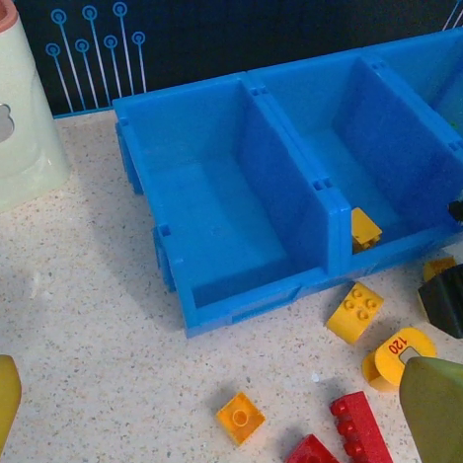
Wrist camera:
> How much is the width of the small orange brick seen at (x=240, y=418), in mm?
about 32 millimetres
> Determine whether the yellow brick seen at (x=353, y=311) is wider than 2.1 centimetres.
yes
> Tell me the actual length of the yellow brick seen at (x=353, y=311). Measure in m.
about 0.058 metres
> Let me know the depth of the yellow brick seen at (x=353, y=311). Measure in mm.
about 380 millimetres
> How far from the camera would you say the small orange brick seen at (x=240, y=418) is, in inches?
about 12.9 inches
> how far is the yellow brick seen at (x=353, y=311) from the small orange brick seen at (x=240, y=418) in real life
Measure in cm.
about 15.2 centimetres
